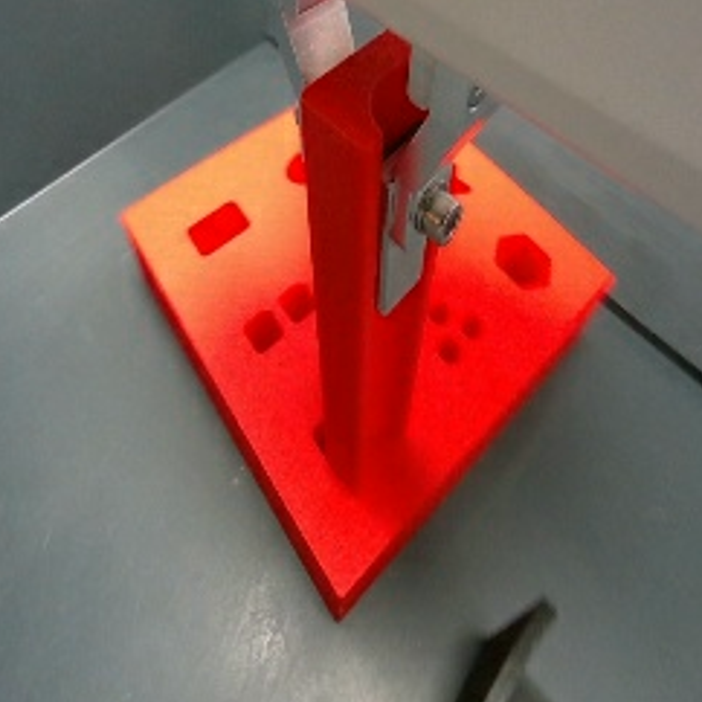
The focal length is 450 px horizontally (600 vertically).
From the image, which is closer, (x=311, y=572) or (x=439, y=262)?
(x=311, y=572)

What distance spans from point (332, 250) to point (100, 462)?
211mm

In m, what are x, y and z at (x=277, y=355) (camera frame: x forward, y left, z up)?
(0.250, 0.041, -0.002)

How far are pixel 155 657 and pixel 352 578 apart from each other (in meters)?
0.111

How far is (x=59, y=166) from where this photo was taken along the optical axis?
367 millimetres

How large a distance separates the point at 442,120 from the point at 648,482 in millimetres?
265

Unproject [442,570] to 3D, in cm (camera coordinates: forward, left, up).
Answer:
(25.5, -5.1, -9.2)

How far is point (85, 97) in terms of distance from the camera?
0.363 m

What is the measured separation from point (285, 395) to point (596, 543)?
0.630ft

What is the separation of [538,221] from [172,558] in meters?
0.277

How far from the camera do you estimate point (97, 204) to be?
1.179 ft

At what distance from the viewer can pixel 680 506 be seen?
0.912 feet

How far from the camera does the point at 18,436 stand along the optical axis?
27.3 centimetres

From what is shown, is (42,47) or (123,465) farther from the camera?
(42,47)

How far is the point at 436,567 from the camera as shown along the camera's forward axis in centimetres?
25.5

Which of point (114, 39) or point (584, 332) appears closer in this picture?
point (584, 332)

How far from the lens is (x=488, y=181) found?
12.57 inches

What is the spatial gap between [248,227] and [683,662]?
312mm

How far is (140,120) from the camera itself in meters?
0.403

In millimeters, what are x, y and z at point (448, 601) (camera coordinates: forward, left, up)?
(248, -53, -103)

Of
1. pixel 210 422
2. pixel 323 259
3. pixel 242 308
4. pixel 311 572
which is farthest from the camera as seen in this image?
pixel 210 422

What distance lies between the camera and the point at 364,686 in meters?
0.228

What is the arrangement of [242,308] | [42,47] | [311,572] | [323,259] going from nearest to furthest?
[323,259], [311,572], [242,308], [42,47]
